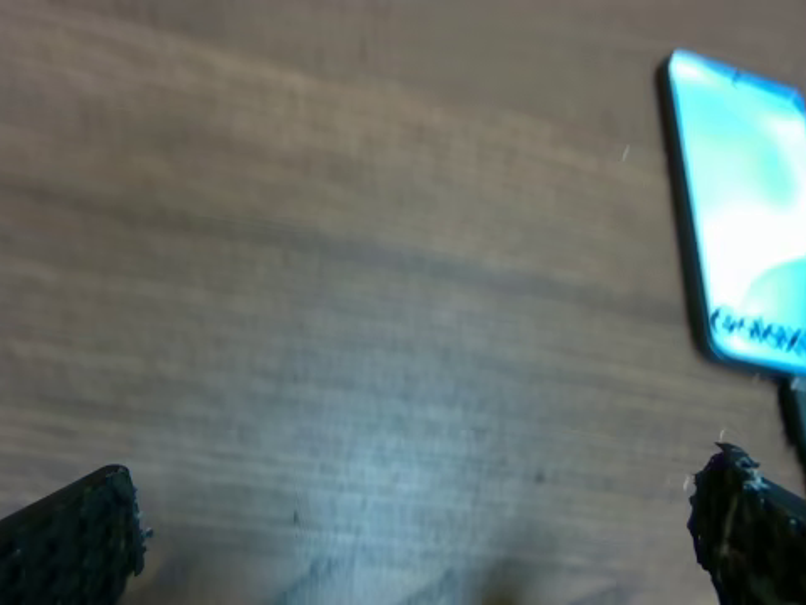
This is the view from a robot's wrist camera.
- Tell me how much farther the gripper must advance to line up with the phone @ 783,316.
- 0.101 m
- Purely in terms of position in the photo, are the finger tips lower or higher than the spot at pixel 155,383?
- lower
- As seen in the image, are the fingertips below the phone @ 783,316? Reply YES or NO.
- YES
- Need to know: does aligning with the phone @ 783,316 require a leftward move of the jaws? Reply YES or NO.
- NO
